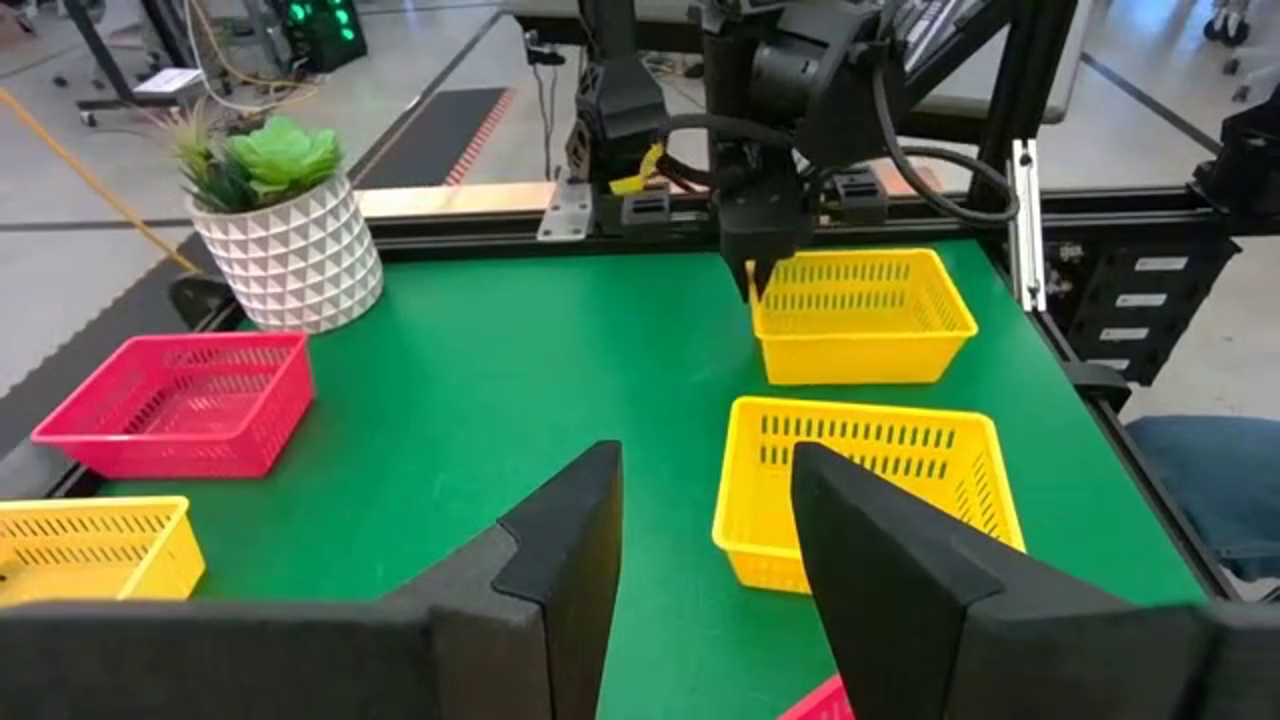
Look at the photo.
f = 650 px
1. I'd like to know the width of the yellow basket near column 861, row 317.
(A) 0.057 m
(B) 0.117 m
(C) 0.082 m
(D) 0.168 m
(D) 0.168 m
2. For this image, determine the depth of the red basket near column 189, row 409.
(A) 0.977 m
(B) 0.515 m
(B) 0.515 m
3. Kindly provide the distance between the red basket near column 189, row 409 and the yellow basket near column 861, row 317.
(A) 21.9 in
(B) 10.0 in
(A) 21.9 in
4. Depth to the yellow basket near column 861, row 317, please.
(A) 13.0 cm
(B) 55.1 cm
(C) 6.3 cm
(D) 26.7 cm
(B) 55.1 cm
